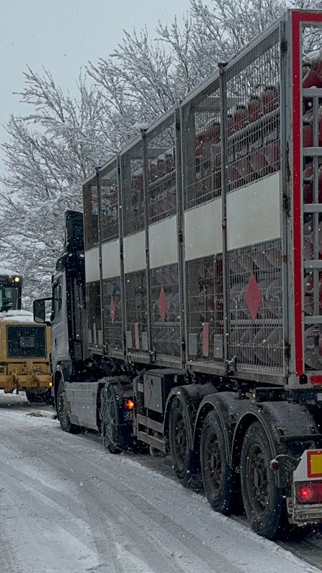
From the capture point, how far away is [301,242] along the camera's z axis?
689cm

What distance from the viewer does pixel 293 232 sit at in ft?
22.6

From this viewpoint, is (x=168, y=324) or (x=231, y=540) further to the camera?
(x=168, y=324)

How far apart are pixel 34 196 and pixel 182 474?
18.5 m

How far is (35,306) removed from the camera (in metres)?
17.2

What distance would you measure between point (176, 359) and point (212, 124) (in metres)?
2.67

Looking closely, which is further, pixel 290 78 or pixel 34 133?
pixel 34 133

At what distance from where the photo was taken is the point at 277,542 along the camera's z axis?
24.2 feet

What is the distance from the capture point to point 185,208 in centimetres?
975

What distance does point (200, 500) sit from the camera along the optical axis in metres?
9.33

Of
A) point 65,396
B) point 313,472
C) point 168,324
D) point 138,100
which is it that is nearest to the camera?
point 313,472

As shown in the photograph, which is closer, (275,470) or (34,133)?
(275,470)

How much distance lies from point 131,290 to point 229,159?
4.25 meters

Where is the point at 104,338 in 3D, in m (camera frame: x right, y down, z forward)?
(-0.85, 0.78, 14.05)

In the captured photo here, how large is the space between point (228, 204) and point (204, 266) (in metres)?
0.95

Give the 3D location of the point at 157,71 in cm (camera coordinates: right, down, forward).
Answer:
(-9, -522, 2398)

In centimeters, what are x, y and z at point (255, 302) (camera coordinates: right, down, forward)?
(76, 13, 769)

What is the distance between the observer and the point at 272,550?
23.2ft

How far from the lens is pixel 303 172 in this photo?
7.11m

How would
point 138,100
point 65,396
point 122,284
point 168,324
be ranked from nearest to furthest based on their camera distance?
point 168,324
point 122,284
point 65,396
point 138,100

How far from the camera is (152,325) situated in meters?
11.3

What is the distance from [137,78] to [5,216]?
6155 mm

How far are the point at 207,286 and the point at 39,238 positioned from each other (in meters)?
18.5
